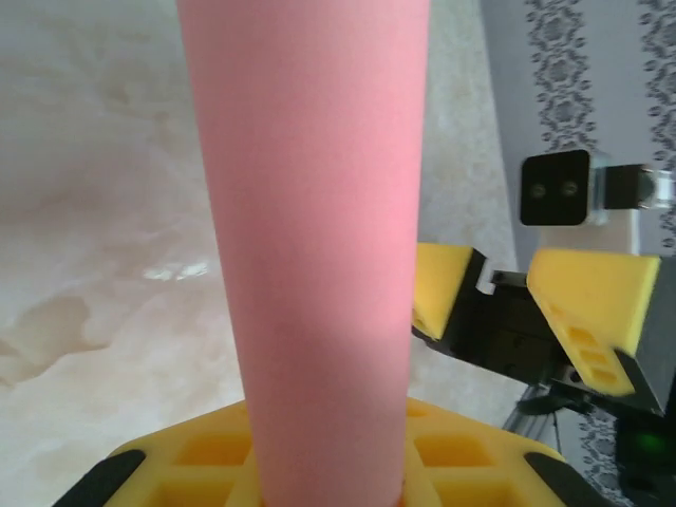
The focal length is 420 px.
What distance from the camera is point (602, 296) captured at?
122mm

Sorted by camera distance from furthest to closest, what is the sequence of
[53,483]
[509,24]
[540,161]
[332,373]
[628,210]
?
1. [509,24]
2. [540,161]
3. [628,210]
4. [53,483]
5. [332,373]

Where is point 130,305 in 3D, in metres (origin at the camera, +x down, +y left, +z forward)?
(0.022, 0.089, 0.184)

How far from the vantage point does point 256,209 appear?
0.147 ft

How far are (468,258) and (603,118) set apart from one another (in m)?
0.512

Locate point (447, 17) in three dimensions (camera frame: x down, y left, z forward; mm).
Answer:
(-279, -135, 479)

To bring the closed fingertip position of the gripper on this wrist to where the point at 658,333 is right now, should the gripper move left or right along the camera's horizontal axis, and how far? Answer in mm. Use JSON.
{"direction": "right", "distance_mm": 100}

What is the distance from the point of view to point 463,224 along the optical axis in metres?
0.471

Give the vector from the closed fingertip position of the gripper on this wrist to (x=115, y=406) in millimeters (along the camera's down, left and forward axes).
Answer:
(30, 93, 83)

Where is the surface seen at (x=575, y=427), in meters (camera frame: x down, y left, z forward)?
(0.285, -0.409, 0.690)

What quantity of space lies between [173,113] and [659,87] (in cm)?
62.8

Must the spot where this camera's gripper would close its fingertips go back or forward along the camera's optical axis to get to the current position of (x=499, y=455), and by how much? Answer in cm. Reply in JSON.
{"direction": "back", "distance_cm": 3.1}

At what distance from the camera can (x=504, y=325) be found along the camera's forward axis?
0.208 metres

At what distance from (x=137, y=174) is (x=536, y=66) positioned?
0.636 m

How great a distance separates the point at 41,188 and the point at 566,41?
2.247 feet

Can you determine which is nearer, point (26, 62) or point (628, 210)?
point (26, 62)

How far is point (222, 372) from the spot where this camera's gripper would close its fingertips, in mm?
140

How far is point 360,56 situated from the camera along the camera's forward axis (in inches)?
1.59

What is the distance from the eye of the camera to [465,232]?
0.472 metres

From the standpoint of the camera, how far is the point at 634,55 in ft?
1.800

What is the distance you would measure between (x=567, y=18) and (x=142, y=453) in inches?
28.98

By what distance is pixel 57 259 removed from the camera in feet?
0.537

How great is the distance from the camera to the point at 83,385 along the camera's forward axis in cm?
16.8

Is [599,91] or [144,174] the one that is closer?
[144,174]

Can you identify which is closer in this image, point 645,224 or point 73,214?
point 73,214

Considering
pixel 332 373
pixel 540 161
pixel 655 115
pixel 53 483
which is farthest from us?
pixel 655 115
